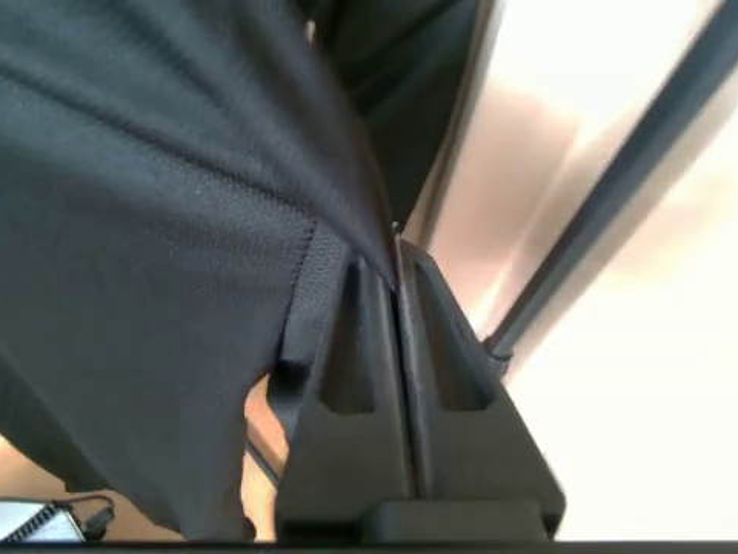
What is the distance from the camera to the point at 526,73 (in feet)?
1.48

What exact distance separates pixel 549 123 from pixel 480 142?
69 mm

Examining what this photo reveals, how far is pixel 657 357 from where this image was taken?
554 mm

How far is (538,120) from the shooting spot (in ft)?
1.60

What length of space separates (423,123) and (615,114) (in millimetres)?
183

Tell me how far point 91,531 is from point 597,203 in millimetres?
864

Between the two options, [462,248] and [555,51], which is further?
[462,248]

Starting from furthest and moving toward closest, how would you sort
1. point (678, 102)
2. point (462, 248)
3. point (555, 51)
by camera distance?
point (462, 248) → point (555, 51) → point (678, 102)

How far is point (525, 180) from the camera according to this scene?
21.59 inches

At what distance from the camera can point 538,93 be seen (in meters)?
0.47

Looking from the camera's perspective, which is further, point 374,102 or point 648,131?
point 374,102

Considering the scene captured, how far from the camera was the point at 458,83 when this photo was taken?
1.640 feet

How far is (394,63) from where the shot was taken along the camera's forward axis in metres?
0.47

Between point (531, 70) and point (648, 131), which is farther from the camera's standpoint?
point (531, 70)

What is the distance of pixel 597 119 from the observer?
47.6 centimetres

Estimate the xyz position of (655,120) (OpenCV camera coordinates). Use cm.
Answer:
(12.7, -6.9, 22.2)

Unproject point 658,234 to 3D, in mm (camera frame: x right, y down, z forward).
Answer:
(260, -38, 452)

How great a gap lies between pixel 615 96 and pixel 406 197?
0.25m

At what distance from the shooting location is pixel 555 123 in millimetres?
489

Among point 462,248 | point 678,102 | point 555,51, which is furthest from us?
point 462,248

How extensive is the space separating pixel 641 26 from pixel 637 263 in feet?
0.69

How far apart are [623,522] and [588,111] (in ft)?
2.21

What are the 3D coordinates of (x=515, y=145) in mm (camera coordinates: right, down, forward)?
(151, -135, 515)
